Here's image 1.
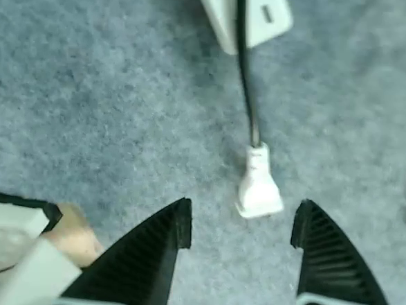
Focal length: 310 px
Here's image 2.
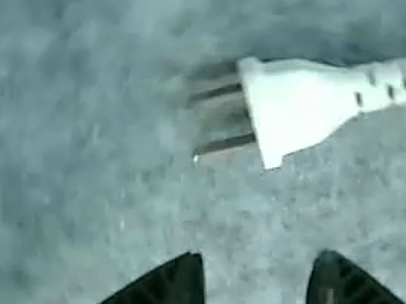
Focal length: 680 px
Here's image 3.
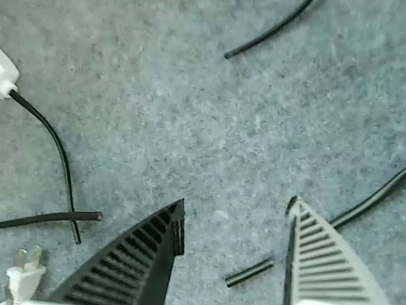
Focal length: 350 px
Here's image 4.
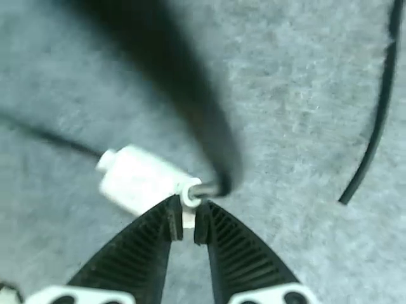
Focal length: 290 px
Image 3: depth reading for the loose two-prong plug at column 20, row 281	22.5 cm
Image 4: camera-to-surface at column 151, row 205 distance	15.4 cm
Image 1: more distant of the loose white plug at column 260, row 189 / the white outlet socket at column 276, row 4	the loose white plug
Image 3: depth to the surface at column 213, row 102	20.0 cm
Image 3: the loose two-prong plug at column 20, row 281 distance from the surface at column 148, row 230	16.3 cm
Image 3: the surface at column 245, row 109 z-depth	19.3 cm
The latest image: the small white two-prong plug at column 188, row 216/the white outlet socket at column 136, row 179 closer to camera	the small white two-prong plug
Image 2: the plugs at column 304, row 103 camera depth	14.9 cm
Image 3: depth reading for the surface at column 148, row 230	11.2 cm
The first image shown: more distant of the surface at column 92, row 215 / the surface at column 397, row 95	the surface at column 92, row 215
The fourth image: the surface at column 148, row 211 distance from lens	11.5 cm
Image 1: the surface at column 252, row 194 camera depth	15.9 cm
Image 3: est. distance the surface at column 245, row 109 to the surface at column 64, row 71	13.3 cm
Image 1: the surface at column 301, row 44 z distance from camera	14.3 cm
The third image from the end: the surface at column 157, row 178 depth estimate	16.5 cm
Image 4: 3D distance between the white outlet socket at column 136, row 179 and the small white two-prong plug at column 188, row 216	4.4 cm
